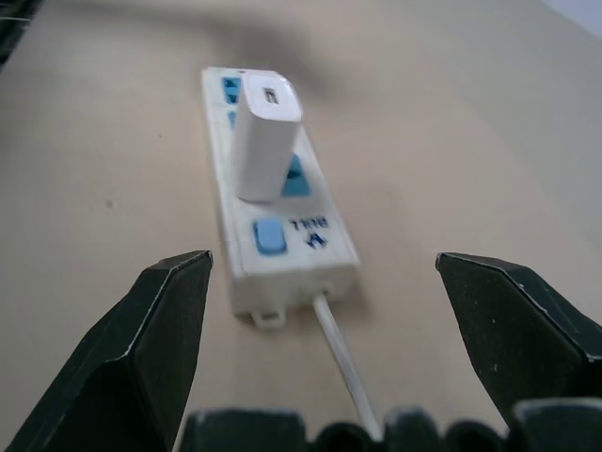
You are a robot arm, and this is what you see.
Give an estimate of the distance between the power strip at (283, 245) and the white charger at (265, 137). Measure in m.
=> 0.048
